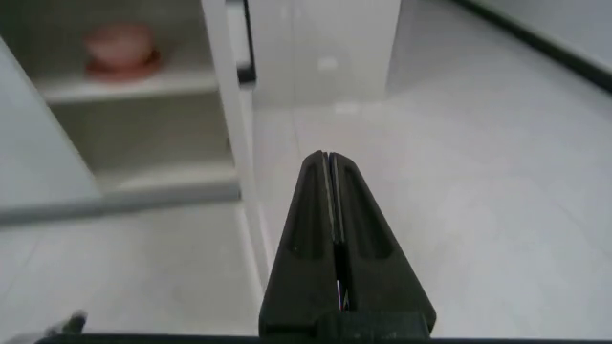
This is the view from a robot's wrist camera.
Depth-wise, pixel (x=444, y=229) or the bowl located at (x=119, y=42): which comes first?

The nearer one is the bowl located at (x=119, y=42).

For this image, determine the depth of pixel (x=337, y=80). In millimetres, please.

Approximately 1340 mm.

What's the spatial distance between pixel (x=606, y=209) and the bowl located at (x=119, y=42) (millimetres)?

That's roughly 1374 mm.

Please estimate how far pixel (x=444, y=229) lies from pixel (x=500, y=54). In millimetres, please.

Somewhere around 1271 mm.

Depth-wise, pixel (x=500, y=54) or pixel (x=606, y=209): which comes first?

Pixel (x=606, y=209), I think.

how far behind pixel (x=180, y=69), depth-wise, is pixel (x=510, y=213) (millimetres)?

173 mm farther.

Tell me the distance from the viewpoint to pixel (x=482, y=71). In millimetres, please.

It's roughly 1517 mm from the lens.

